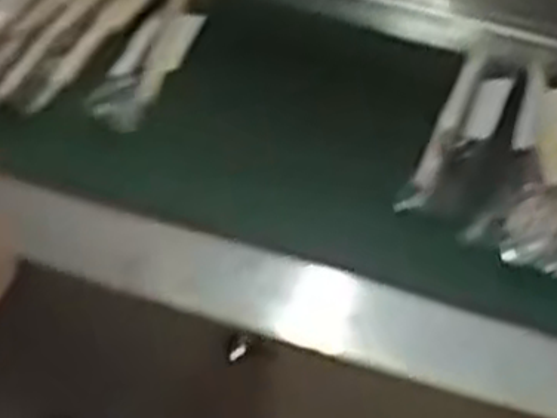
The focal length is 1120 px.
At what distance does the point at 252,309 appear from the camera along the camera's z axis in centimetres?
83.8

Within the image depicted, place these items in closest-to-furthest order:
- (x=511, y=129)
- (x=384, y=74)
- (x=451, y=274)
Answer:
(x=451, y=274) → (x=511, y=129) → (x=384, y=74)

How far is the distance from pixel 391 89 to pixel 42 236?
1.500 feet

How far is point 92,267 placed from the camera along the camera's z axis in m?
0.846

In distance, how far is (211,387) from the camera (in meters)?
0.891

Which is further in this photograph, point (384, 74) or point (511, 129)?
point (384, 74)

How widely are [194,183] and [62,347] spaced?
0.227m

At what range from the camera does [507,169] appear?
3.099 feet

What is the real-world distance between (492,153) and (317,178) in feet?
0.881

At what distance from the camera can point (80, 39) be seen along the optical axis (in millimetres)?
1055

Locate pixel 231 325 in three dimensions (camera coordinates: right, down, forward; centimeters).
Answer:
(-3.4, 8.6, 83.9)

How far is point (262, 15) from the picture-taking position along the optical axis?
3.347 ft

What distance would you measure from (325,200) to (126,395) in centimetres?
34.4

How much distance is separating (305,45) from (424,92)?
180mm

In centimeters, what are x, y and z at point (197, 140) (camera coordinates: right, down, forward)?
(-7.7, -6.6, 108.7)

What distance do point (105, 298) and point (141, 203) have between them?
0.260 m

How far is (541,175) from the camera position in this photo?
3.063 feet

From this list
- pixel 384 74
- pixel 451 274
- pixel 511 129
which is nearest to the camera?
pixel 451 274

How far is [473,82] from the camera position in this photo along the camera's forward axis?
1038mm

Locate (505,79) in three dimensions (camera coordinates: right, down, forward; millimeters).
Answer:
(212, -121, 1037)

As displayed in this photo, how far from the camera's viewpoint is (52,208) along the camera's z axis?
878mm
